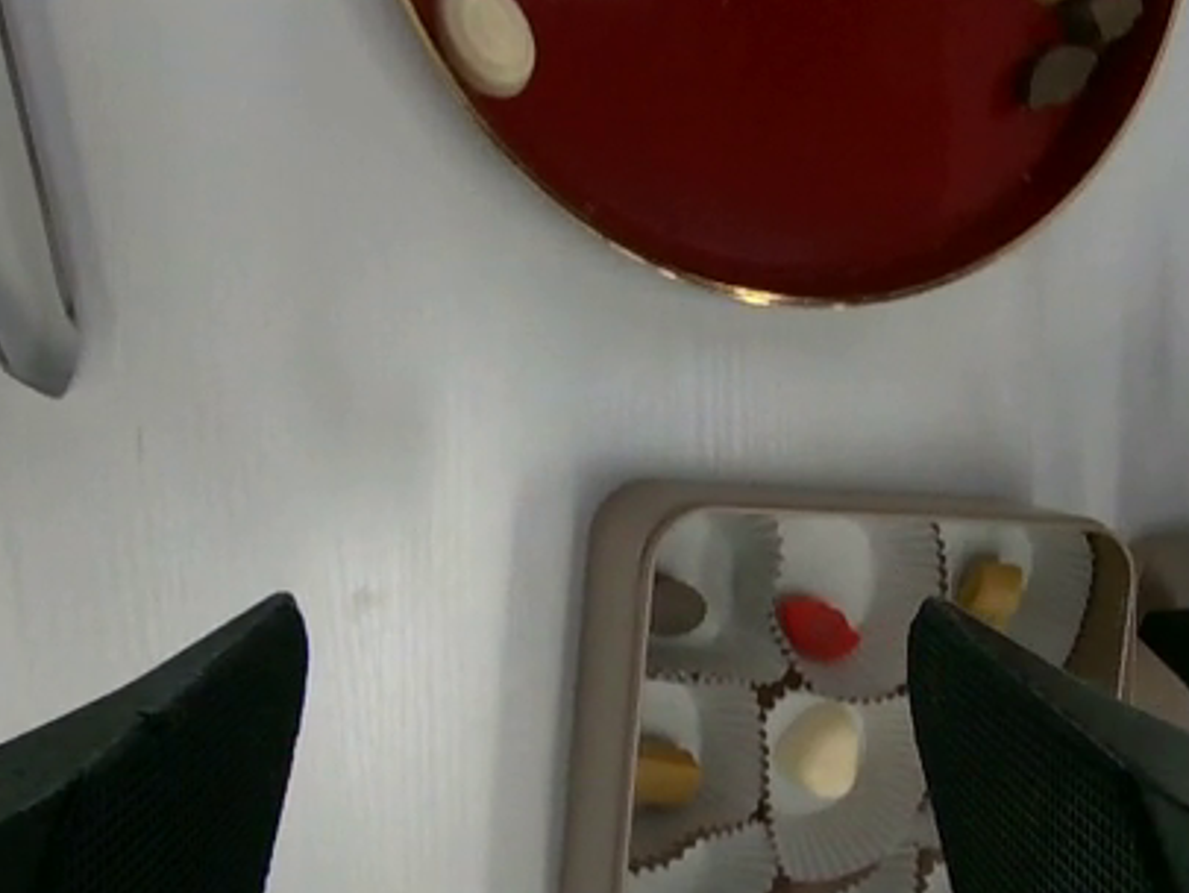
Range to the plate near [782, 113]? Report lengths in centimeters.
40.0
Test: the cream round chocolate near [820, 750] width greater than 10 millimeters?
Yes.
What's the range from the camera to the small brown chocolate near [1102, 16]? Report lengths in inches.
16.4
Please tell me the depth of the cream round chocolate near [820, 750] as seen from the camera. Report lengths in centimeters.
41.6
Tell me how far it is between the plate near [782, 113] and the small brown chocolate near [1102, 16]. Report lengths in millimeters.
127
